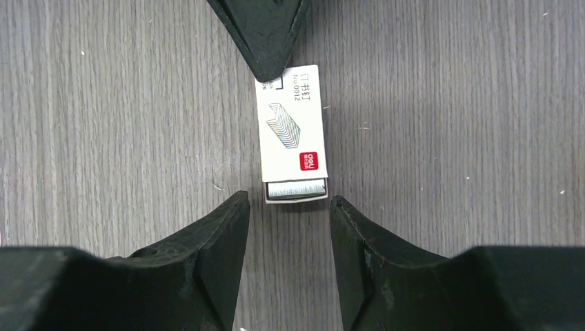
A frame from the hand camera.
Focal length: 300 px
Distance from the claw tips to the staples near x=297, y=189 is estimated at 10 millimetres.
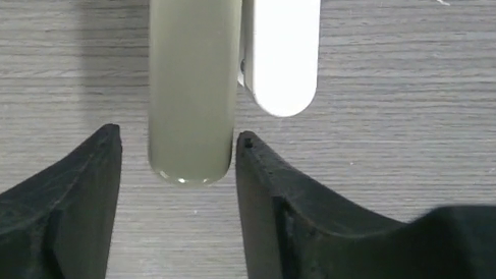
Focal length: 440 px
Distance from the claw tips to the stapler near x=195, y=16 is estimated at 42 millimetres.
